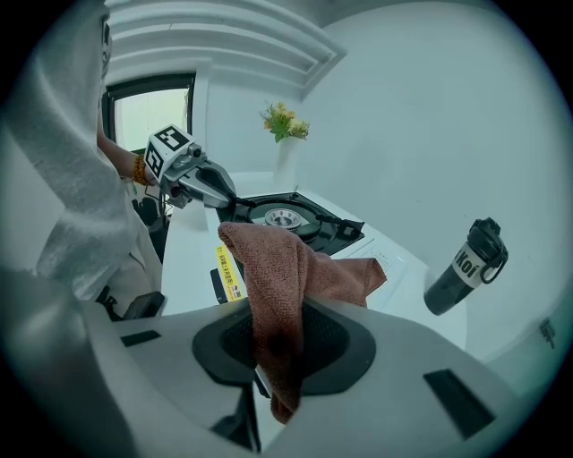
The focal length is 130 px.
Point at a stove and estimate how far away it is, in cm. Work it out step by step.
Location: (287, 219)
Edges: (240, 201), (361, 239)
Span in the image = sqrt((361 - 240)^2 + (239 - 201)^2) = 127 px
Actual span ≈ 22.7 cm
Depth = focal length * actual span / span in the image = 130 * 22.7 / 127 = 23.2 cm
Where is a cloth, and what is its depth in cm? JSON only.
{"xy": [277, 268], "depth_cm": 7.8}
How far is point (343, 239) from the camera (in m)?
0.207
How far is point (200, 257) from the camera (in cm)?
24.6
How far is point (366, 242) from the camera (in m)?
0.209
